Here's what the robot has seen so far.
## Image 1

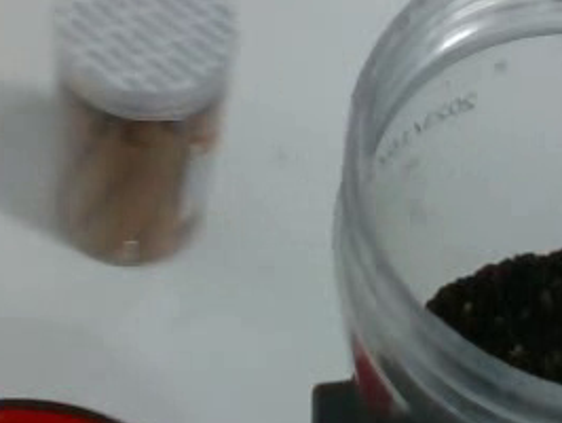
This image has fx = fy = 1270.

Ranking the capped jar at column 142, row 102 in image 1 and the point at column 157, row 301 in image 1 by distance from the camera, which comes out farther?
The point at column 157, row 301 in image 1.

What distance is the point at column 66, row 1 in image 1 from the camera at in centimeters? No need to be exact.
About 45 cm.

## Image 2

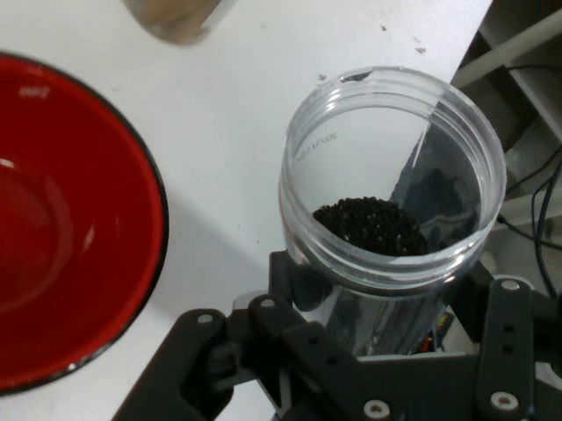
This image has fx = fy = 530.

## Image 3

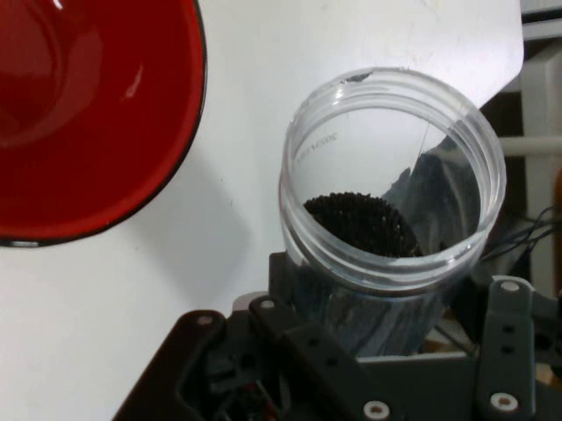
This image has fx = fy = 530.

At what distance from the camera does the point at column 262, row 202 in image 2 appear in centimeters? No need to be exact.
About 37 cm.

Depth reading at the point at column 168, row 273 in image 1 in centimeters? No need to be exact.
About 53 cm.

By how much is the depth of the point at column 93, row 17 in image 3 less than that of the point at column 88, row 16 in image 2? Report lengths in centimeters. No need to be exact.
8 cm.

